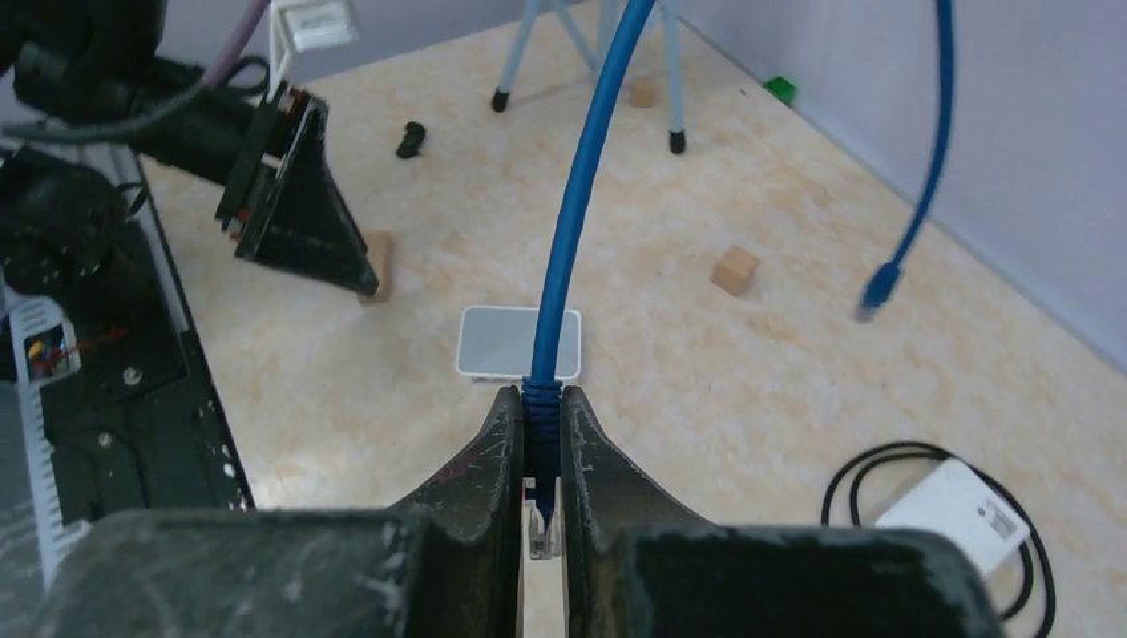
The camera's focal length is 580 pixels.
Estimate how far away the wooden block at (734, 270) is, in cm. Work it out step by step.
True size ≈ 4.2 cm
Endpoints: (723, 289), (747, 251)
Size in pixels = sqrt((747 - 723)^2 + (289 - 251)^2) = 45 px
Distance from the camera = focal length * true size / size in pixels = 580 * 4.2 / 45 = 54.1 cm
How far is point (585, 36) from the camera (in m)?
0.780
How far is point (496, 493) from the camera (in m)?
0.083
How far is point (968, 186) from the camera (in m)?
0.606
